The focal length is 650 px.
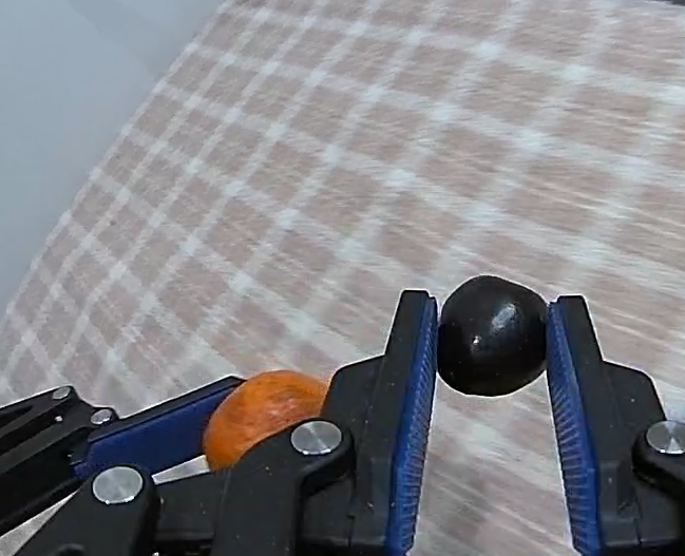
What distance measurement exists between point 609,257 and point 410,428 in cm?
15.2

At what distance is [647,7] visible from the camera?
0.251 meters

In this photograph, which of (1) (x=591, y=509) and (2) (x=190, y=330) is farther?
(2) (x=190, y=330)

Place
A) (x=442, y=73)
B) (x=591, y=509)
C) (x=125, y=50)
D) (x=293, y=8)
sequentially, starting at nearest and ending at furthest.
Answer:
(x=591, y=509) < (x=442, y=73) < (x=293, y=8) < (x=125, y=50)

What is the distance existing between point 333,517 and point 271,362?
20.6 cm

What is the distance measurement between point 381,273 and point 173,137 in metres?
0.206

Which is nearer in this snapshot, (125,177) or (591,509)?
(591,509)

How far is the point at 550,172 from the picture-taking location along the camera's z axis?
0.242m

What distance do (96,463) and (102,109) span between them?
1.106 ft

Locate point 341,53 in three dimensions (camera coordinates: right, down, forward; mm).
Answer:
(-3, -125, 350)

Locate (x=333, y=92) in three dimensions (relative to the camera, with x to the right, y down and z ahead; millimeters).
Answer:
(-6, -98, 337)

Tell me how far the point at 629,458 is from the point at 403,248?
0.194 m

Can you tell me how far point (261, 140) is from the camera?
0.353 metres

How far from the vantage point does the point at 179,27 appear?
1.504 feet

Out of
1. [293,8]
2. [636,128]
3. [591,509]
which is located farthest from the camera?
[293,8]

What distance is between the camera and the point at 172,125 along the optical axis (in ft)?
1.358

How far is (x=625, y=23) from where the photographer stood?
251 millimetres

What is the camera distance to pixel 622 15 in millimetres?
254

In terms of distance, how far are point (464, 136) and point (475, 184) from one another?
1.04 inches

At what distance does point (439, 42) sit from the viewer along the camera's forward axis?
0.306 metres

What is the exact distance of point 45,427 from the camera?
19.2cm

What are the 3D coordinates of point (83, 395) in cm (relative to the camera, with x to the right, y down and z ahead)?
(-14.6, 6.9, 34.1)

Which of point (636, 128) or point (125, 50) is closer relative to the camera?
point (636, 128)
